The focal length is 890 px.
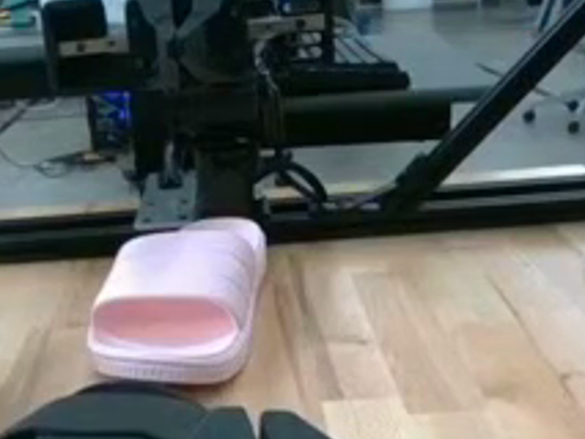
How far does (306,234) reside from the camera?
0.79m

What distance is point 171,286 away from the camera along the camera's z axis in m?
0.55

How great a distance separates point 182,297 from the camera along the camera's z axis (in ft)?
1.76

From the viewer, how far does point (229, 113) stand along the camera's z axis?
2.364ft

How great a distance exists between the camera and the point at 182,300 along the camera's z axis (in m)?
0.54

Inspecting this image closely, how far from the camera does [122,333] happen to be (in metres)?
0.55
